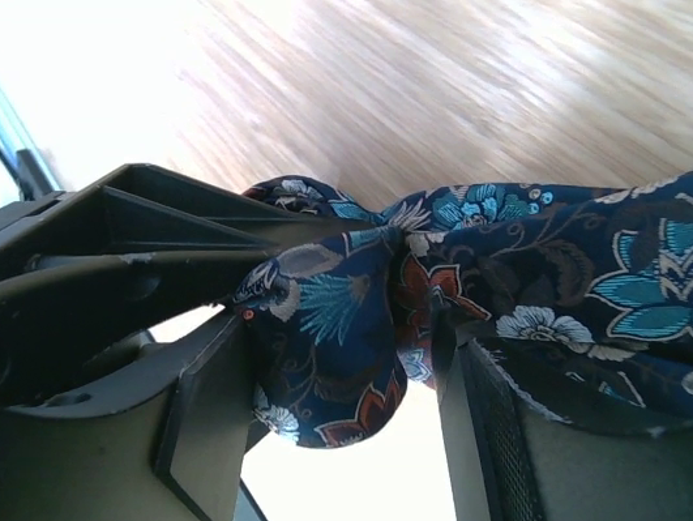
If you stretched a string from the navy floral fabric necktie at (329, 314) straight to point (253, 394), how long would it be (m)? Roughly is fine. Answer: 0.03 metres
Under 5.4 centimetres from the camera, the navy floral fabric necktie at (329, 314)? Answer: No
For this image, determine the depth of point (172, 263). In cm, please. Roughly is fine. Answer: 11 centimetres
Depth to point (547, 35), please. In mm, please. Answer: 113 millimetres
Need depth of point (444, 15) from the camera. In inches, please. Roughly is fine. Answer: 5 inches
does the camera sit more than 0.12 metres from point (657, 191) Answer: No
